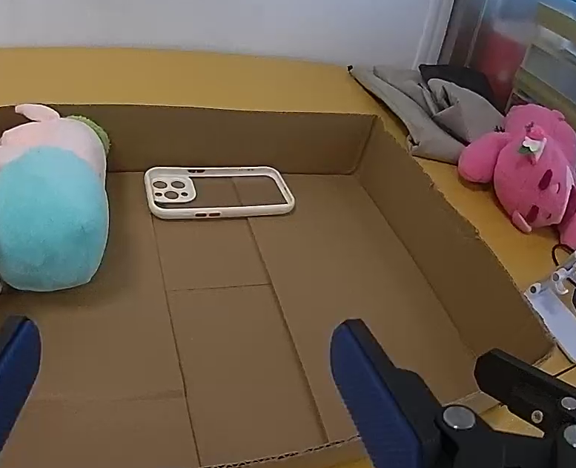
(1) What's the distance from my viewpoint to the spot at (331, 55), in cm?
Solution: 94.2 cm
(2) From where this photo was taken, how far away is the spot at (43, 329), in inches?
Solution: 11.1 in
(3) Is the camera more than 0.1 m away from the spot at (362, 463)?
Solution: yes
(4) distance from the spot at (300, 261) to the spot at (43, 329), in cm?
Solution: 22.8 cm
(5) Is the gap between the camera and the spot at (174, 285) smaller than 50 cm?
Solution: yes
